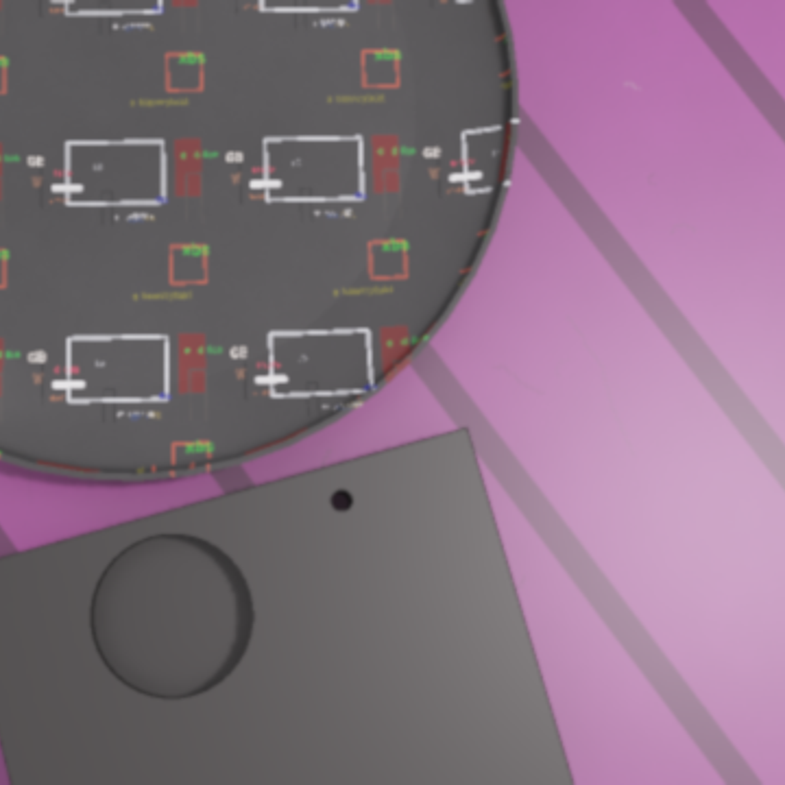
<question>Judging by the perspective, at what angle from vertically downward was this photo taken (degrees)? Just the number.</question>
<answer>10</answer>
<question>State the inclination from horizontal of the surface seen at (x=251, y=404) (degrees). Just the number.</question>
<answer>15</answer>
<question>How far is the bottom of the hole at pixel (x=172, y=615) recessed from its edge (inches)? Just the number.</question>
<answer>0.4</answer>
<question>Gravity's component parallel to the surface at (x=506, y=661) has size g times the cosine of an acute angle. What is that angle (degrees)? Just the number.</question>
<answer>90</answer>
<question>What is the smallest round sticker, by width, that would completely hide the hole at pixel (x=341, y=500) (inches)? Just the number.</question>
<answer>0.2</answer>
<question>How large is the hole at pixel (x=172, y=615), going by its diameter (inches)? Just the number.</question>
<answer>1.6</answer>
